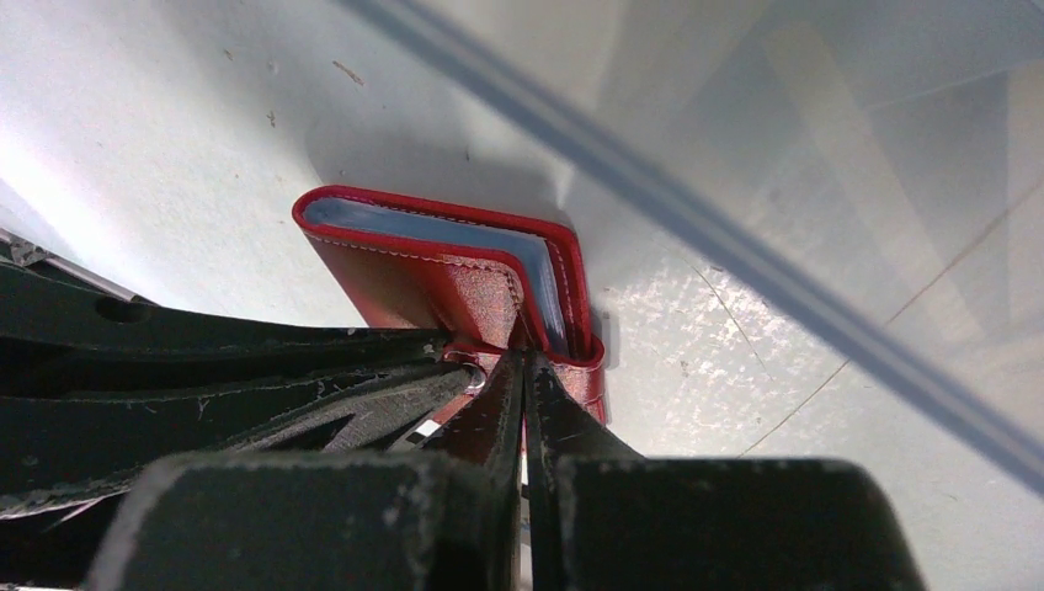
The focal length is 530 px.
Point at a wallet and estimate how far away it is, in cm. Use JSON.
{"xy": [469, 271], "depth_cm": 13.0}
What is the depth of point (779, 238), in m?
0.10
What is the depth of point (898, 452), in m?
0.13
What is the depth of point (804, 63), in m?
0.07
